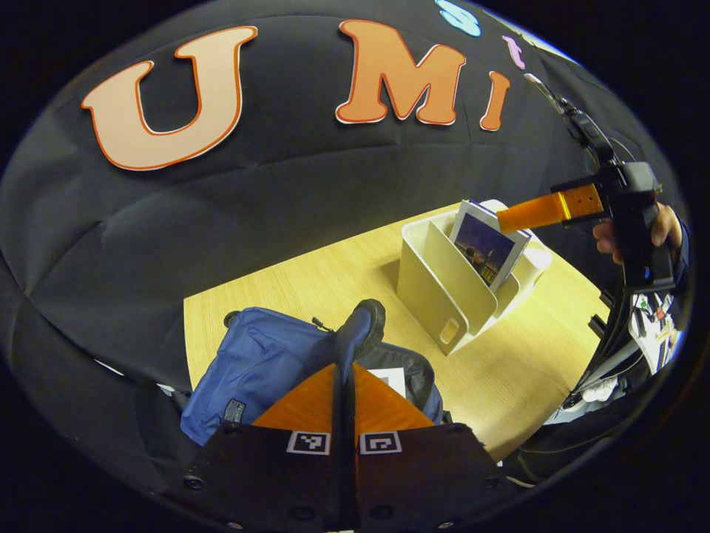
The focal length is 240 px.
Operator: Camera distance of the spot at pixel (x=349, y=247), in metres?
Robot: About 0.673 m.
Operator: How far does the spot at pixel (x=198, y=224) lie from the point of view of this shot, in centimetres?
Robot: About 40.2 cm.
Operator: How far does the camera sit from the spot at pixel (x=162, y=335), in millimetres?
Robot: About 463 mm.
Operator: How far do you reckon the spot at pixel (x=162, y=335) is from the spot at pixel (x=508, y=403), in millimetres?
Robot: About 863 mm.
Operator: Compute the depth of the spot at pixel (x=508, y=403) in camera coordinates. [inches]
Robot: About 12.9 in.
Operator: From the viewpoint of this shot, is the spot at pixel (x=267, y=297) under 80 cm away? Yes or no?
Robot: Yes.
